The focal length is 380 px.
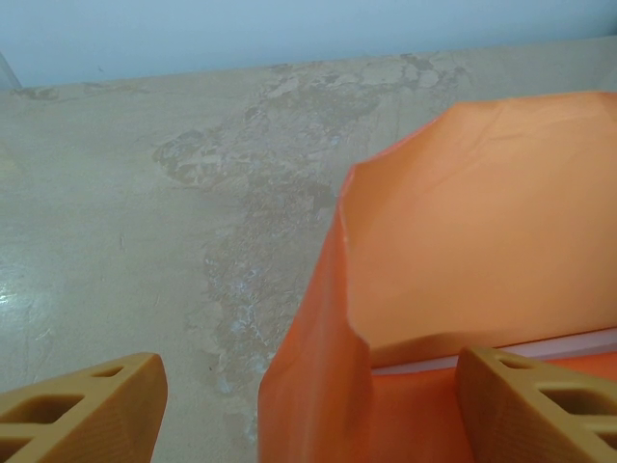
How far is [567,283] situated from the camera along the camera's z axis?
96 millimetres

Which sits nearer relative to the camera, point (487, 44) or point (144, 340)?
point (144, 340)

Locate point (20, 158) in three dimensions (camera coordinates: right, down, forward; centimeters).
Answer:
(-26.9, -6.7, 35.2)

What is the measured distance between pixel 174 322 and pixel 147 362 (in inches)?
7.18

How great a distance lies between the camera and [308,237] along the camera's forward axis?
30.5 centimetres

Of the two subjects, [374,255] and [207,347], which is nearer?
[374,255]

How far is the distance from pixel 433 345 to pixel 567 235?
0.142ft

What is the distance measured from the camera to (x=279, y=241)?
302 millimetres

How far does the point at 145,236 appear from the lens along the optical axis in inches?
11.85

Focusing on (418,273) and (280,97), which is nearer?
(418,273)

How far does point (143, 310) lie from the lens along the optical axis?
0.26 metres

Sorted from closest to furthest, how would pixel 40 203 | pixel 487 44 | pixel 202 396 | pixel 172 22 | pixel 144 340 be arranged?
1. pixel 202 396
2. pixel 144 340
3. pixel 40 203
4. pixel 172 22
5. pixel 487 44

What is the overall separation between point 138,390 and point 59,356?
0.21 metres

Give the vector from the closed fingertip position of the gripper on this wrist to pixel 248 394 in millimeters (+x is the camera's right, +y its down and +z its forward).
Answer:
(-36, 67, 137)

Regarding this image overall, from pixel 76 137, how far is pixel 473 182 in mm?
399

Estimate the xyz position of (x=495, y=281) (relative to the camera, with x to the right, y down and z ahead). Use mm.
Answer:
(48, 13, 95)

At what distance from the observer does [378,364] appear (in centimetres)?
9.7

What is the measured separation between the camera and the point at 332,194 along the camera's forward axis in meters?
0.34

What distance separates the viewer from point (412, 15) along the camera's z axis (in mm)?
514

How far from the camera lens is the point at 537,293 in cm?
9.7

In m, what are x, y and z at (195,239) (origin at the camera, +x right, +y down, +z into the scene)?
(-0.087, 0.009, 0.300)

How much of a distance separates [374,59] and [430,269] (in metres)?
0.46

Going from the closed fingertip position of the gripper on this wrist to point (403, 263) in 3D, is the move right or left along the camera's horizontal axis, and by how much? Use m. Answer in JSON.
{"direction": "right", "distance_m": 0.023}

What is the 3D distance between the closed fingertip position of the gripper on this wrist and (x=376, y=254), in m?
0.03

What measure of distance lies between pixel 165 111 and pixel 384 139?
23.5cm

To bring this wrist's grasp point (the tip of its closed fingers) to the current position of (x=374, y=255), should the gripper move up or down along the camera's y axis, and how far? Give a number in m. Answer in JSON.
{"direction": "up", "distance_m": 0.028}

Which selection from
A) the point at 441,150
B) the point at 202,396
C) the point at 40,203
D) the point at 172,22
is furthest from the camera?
the point at 172,22
